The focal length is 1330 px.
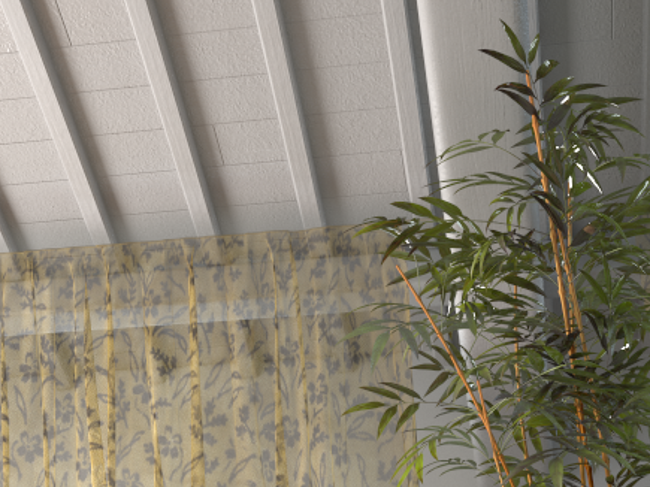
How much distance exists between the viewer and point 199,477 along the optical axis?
18992mm

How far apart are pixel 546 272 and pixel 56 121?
2.07 metres

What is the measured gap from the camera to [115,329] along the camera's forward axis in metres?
13.5

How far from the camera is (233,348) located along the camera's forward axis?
11903 millimetres

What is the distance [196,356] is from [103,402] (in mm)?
5794

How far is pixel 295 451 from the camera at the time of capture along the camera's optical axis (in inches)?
485

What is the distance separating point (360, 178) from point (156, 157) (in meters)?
0.78

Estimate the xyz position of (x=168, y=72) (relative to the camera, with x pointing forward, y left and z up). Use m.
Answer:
(4.68, 0.55, 0.60)

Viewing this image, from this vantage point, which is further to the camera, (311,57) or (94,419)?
(94,419)

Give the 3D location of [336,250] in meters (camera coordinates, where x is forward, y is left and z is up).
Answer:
(12.55, -0.11, -0.07)

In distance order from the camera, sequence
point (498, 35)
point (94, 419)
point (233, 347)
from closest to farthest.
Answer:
point (498, 35), point (233, 347), point (94, 419)

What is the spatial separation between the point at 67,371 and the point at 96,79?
9272 millimetres

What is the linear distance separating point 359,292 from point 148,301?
1948 mm

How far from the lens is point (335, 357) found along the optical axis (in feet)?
40.9

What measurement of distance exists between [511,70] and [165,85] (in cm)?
135

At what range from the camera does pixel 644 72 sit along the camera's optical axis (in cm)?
459

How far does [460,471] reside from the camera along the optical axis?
5538 millimetres

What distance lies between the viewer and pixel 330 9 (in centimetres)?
453

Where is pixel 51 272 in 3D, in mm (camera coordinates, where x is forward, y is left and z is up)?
(13644, 2833, -302)

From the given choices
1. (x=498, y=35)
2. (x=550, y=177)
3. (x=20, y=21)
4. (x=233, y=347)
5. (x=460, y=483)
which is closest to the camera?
(x=550, y=177)

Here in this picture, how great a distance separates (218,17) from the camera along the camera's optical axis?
4576mm

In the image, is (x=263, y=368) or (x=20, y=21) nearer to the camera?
(x=20, y=21)

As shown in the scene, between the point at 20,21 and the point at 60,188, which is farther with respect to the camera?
the point at 60,188
